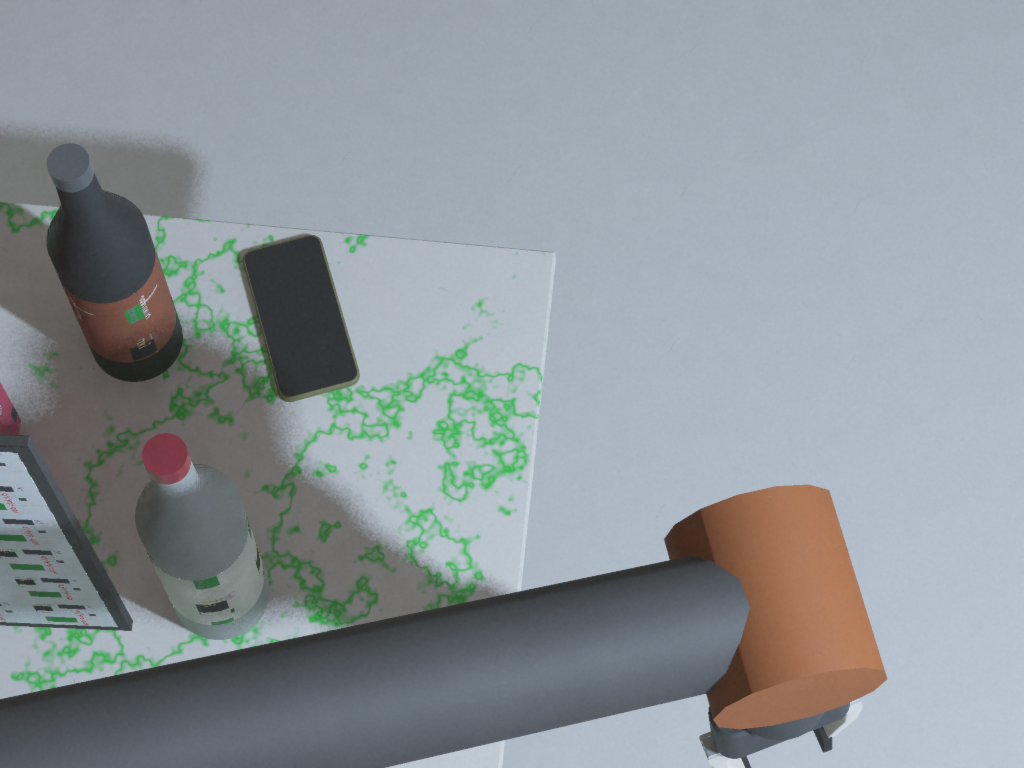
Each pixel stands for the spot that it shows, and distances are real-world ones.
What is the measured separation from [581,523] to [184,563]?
0.943m

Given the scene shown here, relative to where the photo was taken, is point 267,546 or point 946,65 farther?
point 946,65

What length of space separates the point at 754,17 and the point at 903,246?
0.354 m

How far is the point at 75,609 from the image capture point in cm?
156.6

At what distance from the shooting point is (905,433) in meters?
2.450

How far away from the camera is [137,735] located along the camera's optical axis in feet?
3.520

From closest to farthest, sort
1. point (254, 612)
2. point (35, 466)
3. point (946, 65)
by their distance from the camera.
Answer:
point (35, 466) → point (254, 612) → point (946, 65)

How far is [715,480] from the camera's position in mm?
2428

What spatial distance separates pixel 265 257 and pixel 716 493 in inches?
30.86

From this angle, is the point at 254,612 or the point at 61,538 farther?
the point at 254,612

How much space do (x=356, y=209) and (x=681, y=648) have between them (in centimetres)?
146.5

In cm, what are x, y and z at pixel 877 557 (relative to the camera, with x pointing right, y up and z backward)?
(40.4, -19.2, -239.2)

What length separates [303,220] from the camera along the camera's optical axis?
2.557 metres

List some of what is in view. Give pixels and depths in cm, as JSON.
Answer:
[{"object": "phone", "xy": [300, 318], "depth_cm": 178.8}]

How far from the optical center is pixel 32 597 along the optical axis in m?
1.543

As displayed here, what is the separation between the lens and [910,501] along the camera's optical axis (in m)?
2.418

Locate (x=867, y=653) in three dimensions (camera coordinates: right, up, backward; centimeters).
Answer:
(19.4, -14.7, -118.2)

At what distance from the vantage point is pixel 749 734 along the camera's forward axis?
1.348m
